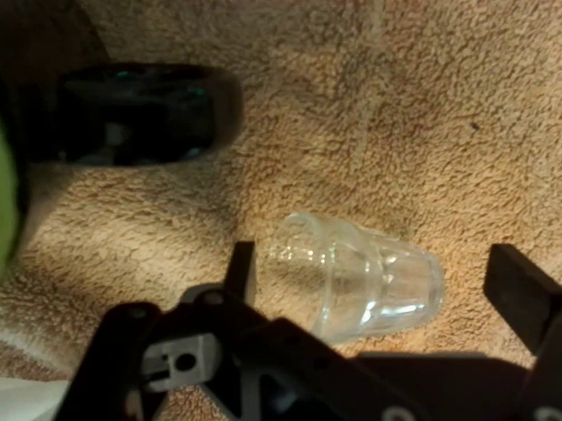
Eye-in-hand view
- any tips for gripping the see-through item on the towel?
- Close the jaws gently around its sides, since it's clear, smooth and could crack or slip.
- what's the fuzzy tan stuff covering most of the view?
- It looks like a terry-cloth towel.
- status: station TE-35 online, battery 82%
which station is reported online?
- TE-35
- Tell me the distance from the camera to the point at <166, 234>. Answer in cm.
- The camera sees the point at <166, 234> at a depth of 16.6cm.
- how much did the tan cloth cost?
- Can't tell that from a photo.
- Which has more distance from the camera: the cup located at <352, 277> or the point at <439, 371>?
- Between the point at <439, 371> and the cup located at <352, 277>, the more distant from the lens is the cup located at <352, 277>.
